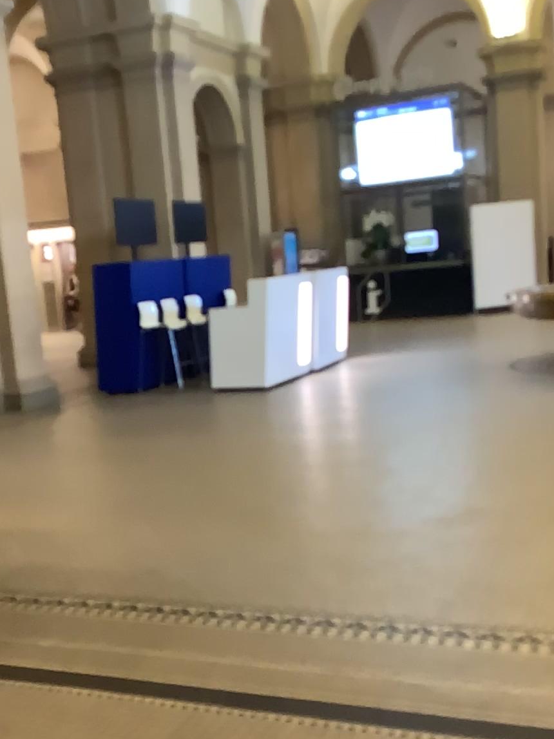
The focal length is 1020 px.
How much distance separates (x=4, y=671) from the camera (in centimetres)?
356

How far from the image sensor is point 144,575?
4497mm

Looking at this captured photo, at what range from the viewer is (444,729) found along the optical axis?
2.93 m

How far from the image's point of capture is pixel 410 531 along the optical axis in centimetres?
490

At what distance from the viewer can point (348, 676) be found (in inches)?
134

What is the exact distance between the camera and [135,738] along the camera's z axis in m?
2.99
